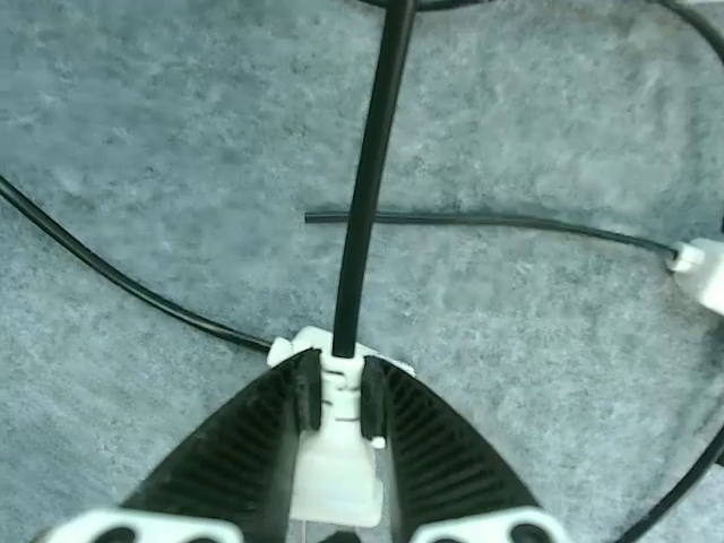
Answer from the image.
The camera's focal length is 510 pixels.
### Distance from the spot at x=267, y=421 to the spot at x=589, y=403?
(1) 14.9 centimetres (2) 8.2 centimetres (3) 4.5 centimetres (4) 27.1 centimetres
1

### Tell me the distance between the white plug at pixel x=330, y=447 and the spot at x=174, y=428.
(1) 7.7 centimetres (2) 12.7 centimetres
2

### depth from camera for the white plug at pixel x=330, y=447
(1) 6.3 centimetres (2) 23.3 centimetres (3) 12.1 centimetres (4) 3.2 centimetres
3

### For this image, is the camera closer to the spot at x=526, y=292 or not, when compared with the spot at x=267, y=421?
(1) No (2) Yes
1

